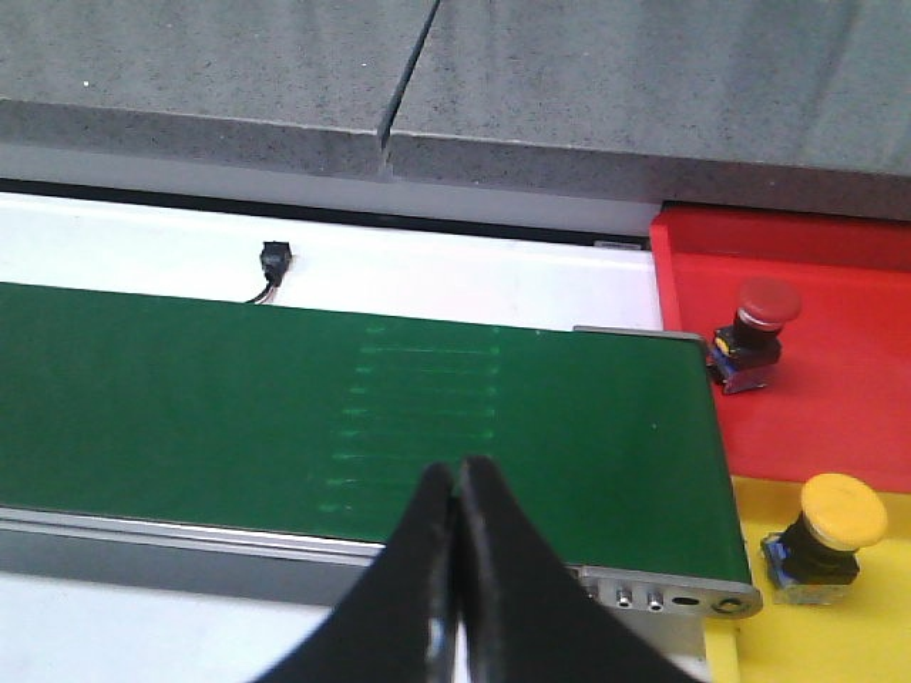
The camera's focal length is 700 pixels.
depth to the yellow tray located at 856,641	362 mm
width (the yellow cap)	37 mm
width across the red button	35 mm
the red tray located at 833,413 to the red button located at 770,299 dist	99 mm
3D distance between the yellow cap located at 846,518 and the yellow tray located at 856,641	84 mm
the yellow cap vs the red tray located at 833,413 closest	The yellow cap
